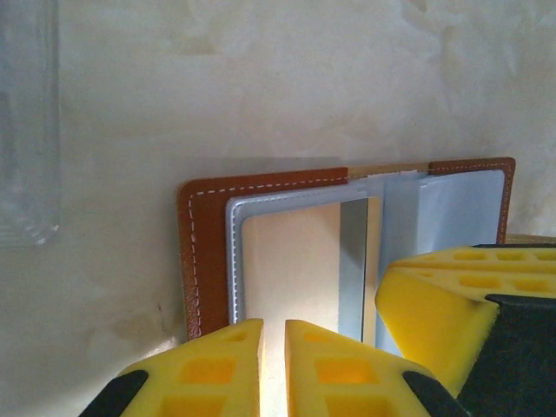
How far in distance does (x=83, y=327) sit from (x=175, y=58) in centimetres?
7.2

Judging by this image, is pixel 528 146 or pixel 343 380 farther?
pixel 528 146

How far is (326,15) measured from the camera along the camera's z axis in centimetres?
10.5

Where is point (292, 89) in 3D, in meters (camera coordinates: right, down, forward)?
(0.006, -0.037, 0.103)

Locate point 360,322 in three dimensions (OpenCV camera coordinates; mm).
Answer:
(32, 41, 124)

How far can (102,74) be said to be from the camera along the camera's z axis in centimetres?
7.8

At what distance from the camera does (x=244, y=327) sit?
83mm

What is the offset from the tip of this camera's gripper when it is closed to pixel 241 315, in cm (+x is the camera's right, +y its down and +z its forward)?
(-1.0, -0.4, 0.5)

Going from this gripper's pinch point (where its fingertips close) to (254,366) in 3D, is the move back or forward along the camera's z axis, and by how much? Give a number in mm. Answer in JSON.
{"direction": "back", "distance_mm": 28}

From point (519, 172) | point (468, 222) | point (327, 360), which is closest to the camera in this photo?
point (327, 360)

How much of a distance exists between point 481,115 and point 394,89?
0.06 metres

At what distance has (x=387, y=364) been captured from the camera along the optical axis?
0.217 ft

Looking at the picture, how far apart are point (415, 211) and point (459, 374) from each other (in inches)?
2.29

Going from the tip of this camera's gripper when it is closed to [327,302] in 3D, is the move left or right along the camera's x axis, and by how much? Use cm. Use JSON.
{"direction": "right", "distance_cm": 1.8}

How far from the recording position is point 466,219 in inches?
5.66

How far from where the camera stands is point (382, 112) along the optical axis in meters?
0.12

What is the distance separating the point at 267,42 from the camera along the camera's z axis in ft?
0.32

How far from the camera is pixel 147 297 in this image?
0.09m

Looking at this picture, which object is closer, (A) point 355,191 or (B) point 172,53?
(B) point 172,53

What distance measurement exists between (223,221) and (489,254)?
0.09 metres

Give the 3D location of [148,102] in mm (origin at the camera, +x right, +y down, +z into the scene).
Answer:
(-31, -27, 84)

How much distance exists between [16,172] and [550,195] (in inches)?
10.04

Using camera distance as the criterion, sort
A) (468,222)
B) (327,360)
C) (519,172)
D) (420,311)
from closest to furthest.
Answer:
(327,360) → (420,311) → (468,222) → (519,172)

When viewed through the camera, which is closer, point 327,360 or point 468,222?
point 327,360

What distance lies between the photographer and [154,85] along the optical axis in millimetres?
84

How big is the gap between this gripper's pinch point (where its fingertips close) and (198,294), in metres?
0.02

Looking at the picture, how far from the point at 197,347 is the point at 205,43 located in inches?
2.94
